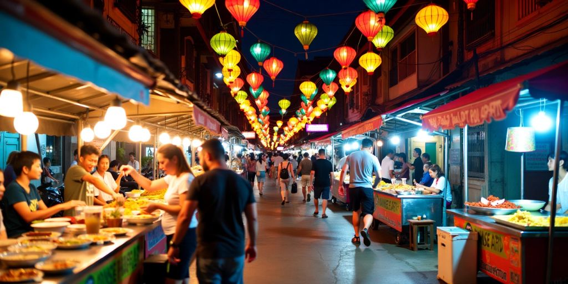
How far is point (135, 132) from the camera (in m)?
8.281
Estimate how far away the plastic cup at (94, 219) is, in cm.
481.2
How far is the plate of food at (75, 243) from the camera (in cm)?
430.9
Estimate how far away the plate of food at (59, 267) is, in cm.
343.6
